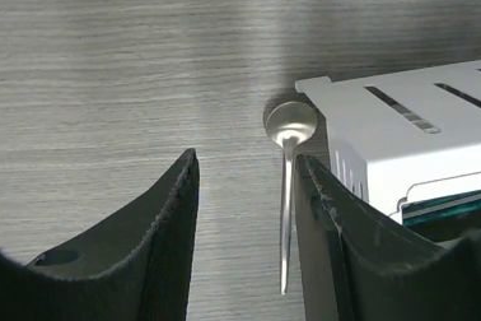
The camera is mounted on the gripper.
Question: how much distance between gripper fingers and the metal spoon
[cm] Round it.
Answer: 14 centimeters

